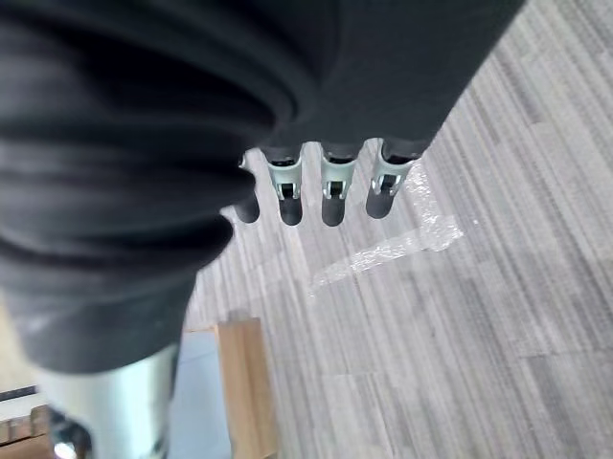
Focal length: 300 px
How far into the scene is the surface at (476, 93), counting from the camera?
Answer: About 62.3 centimeters
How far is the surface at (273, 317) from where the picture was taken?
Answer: About 131.0 centimeters
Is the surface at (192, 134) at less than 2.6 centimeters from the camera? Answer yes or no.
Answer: No
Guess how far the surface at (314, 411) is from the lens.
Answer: About 113.9 centimeters
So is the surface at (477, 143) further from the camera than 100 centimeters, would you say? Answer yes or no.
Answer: No
